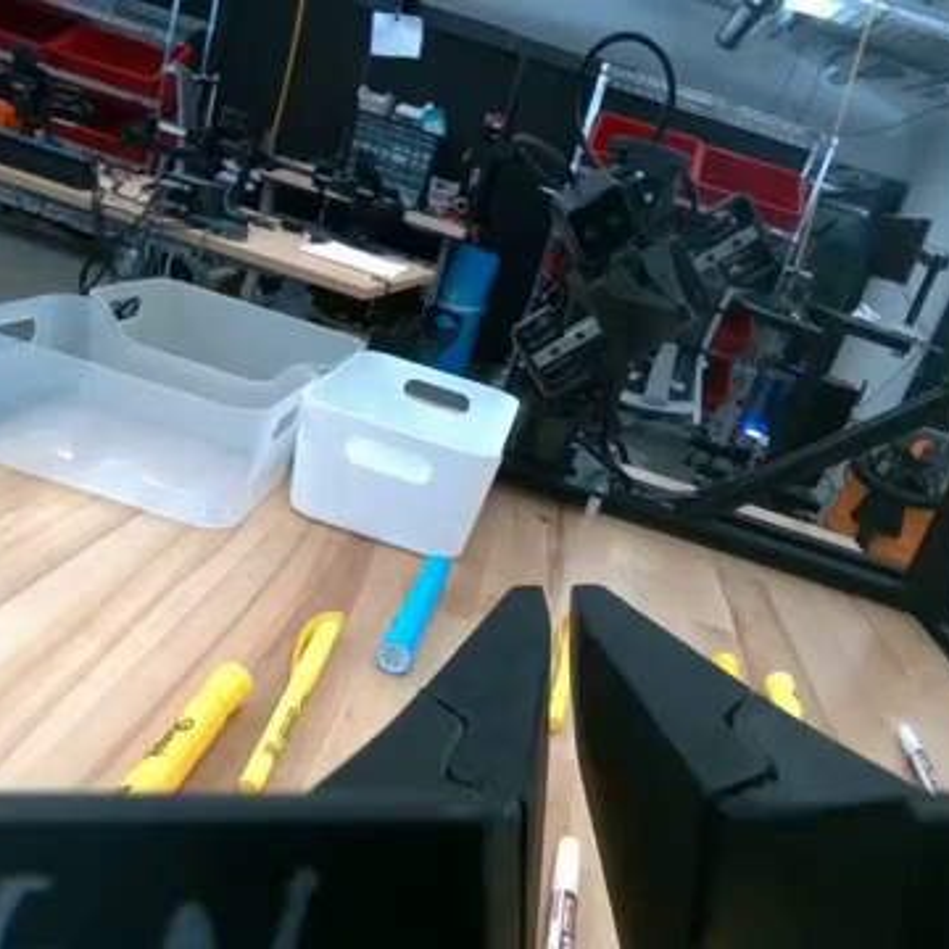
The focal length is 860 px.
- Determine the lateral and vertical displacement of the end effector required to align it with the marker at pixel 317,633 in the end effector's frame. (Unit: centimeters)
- It's 9.6 cm to the left and 16.2 cm down in the gripper's frame.
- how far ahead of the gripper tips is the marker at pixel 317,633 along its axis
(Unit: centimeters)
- About 28.0 cm.
